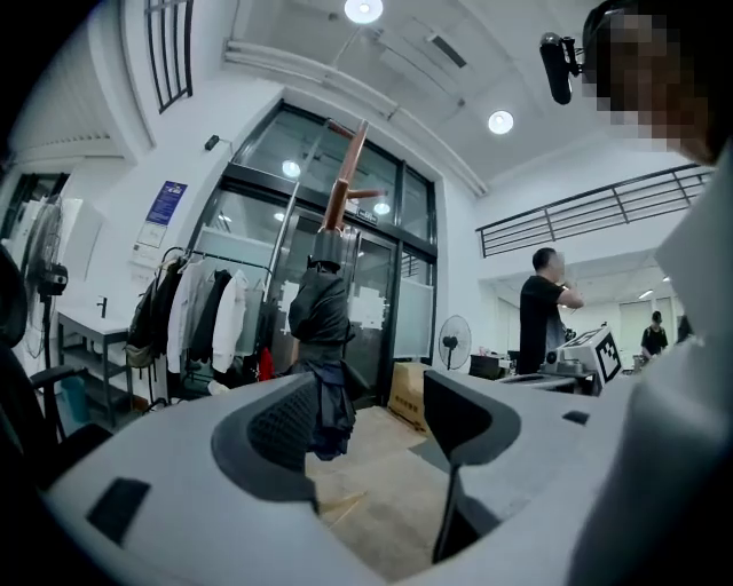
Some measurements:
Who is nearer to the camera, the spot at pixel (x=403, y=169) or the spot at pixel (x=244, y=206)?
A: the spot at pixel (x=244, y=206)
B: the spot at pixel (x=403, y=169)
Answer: A
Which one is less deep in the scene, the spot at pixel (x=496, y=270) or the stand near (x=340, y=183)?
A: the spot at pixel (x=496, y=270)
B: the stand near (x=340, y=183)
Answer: B
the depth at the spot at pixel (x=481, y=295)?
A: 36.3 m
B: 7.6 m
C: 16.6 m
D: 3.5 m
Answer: D
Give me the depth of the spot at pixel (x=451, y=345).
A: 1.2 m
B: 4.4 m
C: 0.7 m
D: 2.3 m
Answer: D
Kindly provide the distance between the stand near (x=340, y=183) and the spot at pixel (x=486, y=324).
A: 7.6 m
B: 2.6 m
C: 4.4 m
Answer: C
